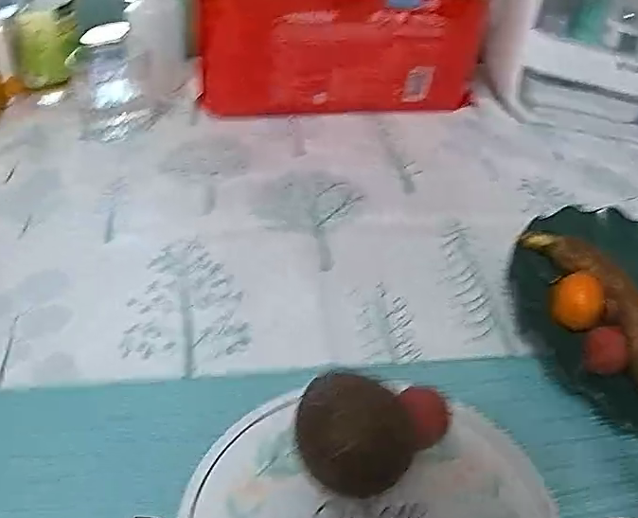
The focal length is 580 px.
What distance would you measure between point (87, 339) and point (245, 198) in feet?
0.584

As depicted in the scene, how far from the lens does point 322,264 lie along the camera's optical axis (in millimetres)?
418

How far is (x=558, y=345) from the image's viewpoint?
34.7cm

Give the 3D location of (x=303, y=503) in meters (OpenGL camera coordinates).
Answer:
(-0.009, -0.124, -0.279)

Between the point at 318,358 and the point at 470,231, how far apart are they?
182 mm

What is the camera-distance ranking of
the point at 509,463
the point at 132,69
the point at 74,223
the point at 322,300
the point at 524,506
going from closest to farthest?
the point at 524,506 → the point at 509,463 → the point at 322,300 → the point at 74,223 → the point at 132,69

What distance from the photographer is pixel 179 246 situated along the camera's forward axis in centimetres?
42.4

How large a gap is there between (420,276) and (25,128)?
1.480ft

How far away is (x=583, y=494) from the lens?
286 millimetres

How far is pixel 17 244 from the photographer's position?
16.63 inches

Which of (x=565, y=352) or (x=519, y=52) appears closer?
(x=565, y=352)

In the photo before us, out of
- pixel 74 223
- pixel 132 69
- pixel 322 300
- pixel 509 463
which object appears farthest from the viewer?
pixel 132 69

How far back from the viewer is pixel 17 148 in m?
0.535

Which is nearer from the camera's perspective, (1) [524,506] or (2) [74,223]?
(1) [524,506]

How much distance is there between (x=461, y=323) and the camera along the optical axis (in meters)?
0.383

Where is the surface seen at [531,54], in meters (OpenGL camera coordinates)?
(0.214, 0.223, -0.560)

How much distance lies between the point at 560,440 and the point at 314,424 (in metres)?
0.159

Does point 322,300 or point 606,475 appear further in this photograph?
point 322,300

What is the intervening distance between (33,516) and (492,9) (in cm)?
66.2

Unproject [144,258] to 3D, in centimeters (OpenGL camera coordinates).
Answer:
(-12.7, 0.4, -41.4)

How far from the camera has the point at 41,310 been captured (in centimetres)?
37.2

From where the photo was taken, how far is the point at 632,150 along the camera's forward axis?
24.29 inches

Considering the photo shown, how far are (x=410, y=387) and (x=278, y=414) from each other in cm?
7.6
